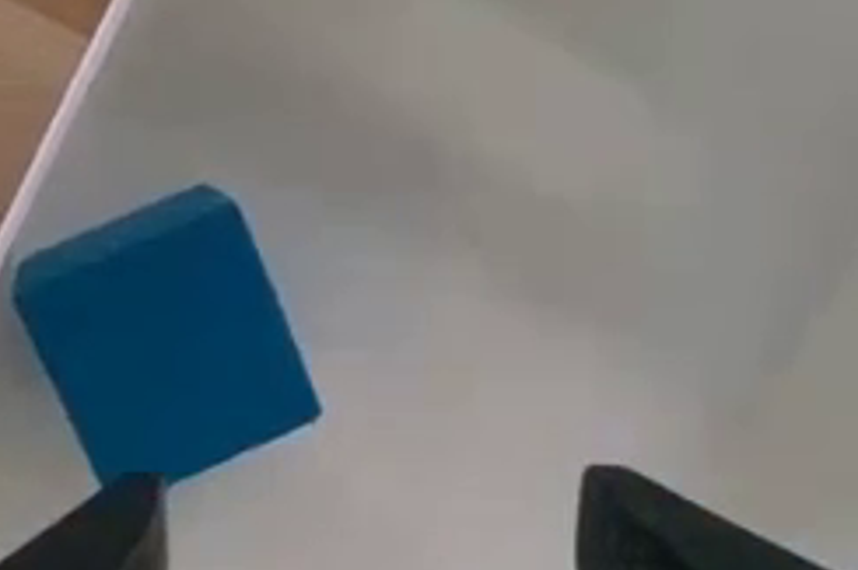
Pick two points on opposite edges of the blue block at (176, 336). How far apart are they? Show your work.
True size ~ 3.0 cm
Endpoints: (58, 388), (274, 295)
Size in the image = sqrt((274 - 58)**2 + (388 - 295)**2) = 235 px
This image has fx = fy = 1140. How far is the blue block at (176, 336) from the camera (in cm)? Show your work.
Depth = focal length * true size / size in the image = 1140 * 3.0 / 235 = 14.6 cm
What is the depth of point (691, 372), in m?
0.20
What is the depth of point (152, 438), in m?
0.15
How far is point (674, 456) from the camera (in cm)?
19.7
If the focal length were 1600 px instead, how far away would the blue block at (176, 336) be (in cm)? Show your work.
Depth = focal length * true size / size in the image = 1600 * 3.0 / 235 = 20.4 cm
